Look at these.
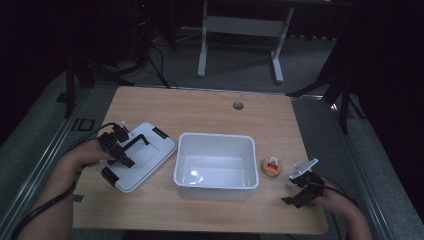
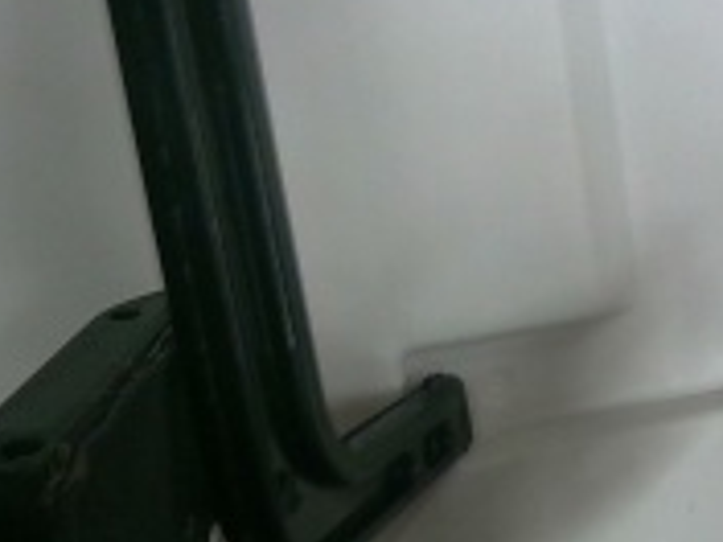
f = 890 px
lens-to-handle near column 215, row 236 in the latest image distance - 7.3 centimeters
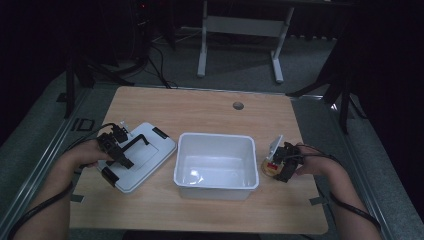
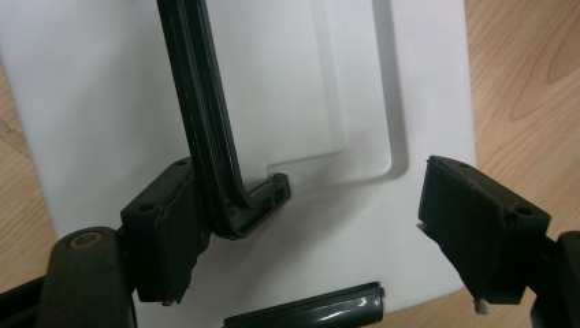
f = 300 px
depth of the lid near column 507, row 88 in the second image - 11.8 centimeters
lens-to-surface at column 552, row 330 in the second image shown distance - 12.0 centimeters
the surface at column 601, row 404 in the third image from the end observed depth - 12.1 centimeters
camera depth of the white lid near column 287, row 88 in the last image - 11.7 centimeters
